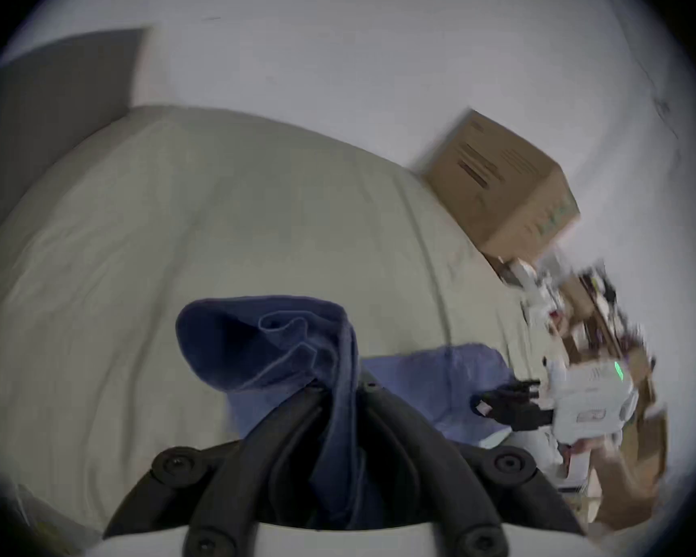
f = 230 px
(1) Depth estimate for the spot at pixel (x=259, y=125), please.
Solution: 724 millimetres
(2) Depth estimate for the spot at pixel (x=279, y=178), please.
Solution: 511 millimetres
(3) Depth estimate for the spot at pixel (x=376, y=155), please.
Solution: 1039 millimetres
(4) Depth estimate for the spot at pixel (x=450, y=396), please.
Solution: 312 millimetres
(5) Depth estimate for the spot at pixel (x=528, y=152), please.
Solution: 619 millimetres
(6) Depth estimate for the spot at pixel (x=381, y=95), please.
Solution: 788 millimetres
